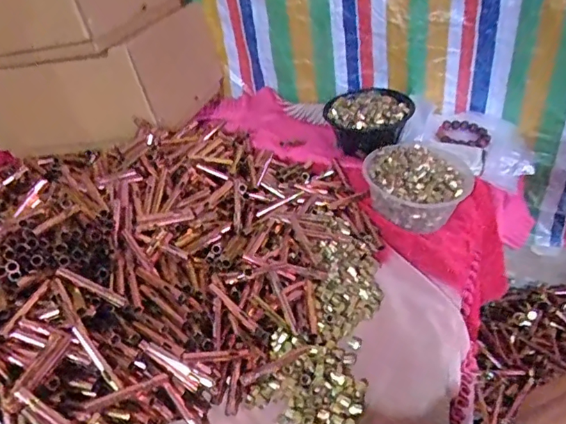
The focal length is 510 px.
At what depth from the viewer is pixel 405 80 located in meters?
1.03

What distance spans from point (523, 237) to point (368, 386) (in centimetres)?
70.0

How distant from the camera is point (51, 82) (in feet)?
3.14

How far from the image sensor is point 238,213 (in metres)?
0.78

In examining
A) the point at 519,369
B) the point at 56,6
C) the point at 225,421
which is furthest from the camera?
the point at 519,369

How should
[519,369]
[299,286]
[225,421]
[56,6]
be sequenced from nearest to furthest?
[225,421] < [299,286] < [56,6] < [519,369]

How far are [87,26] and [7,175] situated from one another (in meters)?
0.35

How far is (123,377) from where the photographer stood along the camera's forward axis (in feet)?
1.81

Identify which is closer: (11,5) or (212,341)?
(212,341)

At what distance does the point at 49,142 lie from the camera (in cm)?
104.8

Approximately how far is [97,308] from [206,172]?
272 millimetres

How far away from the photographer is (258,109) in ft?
3.75

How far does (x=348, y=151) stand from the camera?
984 mm

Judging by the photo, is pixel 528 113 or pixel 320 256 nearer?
pixel 320 256

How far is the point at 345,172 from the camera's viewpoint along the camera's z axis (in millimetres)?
917

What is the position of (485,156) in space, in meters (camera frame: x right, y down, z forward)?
(0.368, -0.102, 0.917)

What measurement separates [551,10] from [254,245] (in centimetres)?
53.5

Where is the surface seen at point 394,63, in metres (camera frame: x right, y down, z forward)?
(0.226, -0.301, 1.026)

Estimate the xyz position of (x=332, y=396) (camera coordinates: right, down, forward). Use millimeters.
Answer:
(54, 202, 552)

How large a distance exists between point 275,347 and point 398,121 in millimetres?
515

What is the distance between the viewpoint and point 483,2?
83.2cm

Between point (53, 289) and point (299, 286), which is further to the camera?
point (299, 286)

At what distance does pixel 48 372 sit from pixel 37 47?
0.64m
